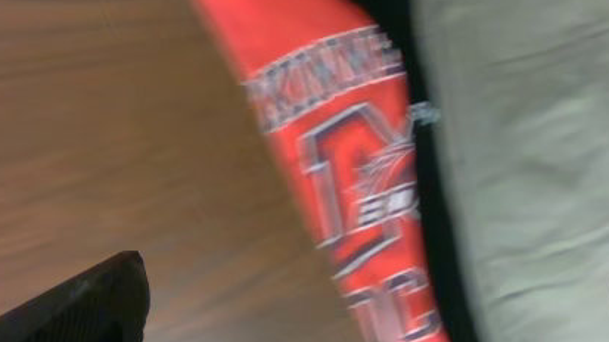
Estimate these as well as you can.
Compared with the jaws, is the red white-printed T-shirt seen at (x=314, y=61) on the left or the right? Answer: left
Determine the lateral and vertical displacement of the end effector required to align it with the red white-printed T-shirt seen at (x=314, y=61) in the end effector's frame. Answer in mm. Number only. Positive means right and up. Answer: -48, -41
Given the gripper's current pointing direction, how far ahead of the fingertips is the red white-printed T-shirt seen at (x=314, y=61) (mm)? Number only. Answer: 265
